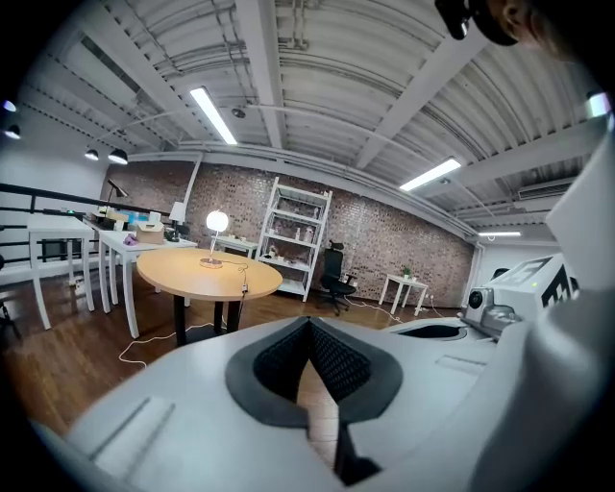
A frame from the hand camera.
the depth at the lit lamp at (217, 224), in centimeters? The camera is 77.3 cm from the lit lamp at (217, 224).
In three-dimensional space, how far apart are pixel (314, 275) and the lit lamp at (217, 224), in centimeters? It's about 247.5 cm.
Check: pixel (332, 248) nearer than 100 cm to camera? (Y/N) N
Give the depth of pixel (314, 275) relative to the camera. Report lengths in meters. It's roughly 3.020 m from the lens.
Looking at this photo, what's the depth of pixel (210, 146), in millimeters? 2450 mm, roughly.
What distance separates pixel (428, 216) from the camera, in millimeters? Somewhere near 3180 mm.
